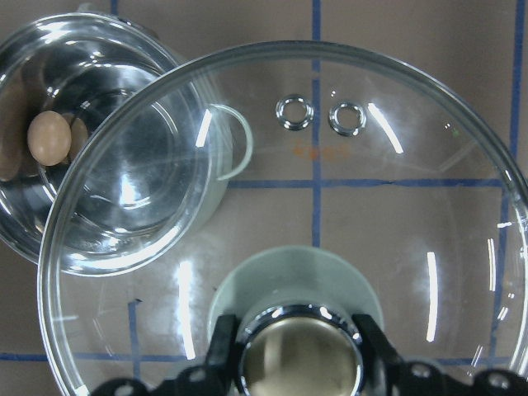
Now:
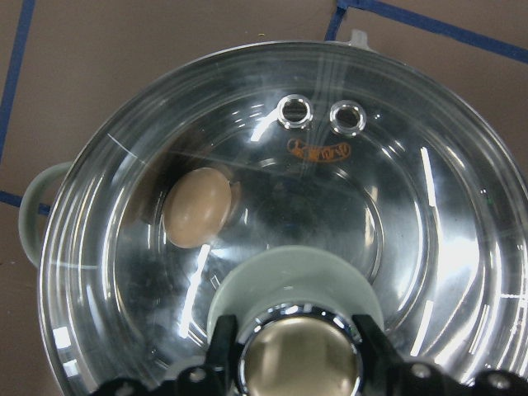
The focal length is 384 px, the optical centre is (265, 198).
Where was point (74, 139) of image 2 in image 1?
out of view
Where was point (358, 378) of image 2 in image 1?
moved
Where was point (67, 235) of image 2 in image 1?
out of view
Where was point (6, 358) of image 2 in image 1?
out of view
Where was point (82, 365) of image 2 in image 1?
out of view
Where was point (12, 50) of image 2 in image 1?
out of view
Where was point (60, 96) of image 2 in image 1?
out of view
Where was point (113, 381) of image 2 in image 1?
on the gripper
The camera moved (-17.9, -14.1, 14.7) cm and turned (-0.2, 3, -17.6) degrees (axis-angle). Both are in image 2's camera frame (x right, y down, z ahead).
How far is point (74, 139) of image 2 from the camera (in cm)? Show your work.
Same point in image 1: out of view, so can't triangulate
Depth by eye ~ 32.3 cm
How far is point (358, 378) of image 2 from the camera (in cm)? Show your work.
Same point in image 1: it moved, so can't triangulate
Depth by eye ~ 12.7 cm
